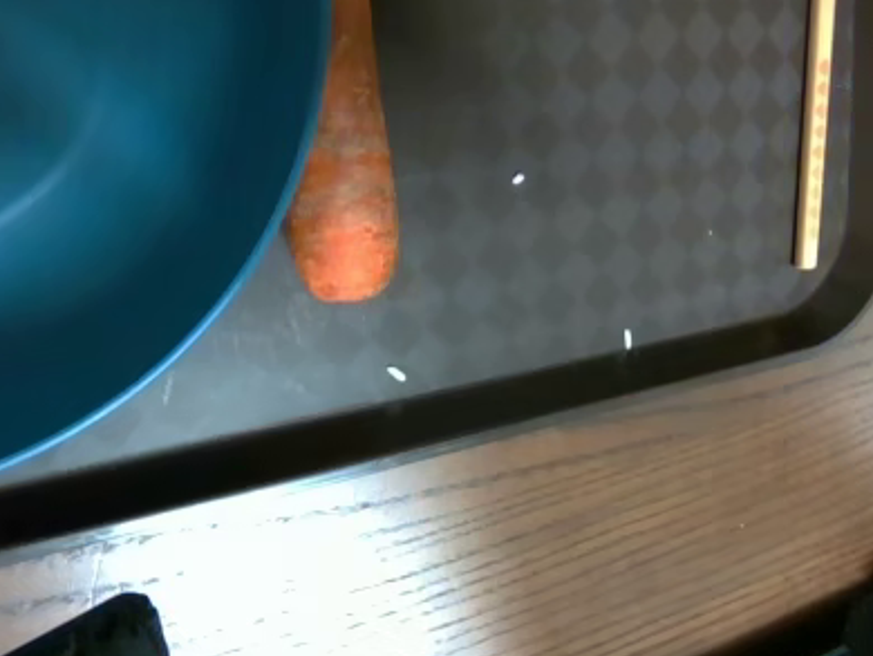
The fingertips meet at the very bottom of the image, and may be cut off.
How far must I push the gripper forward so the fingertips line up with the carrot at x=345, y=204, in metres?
0.105

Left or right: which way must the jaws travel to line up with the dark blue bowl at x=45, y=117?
left

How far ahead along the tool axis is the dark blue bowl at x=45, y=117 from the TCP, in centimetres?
10.9

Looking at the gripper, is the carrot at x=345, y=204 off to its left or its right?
left

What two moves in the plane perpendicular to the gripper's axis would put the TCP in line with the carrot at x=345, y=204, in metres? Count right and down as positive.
-0.038, -0.032

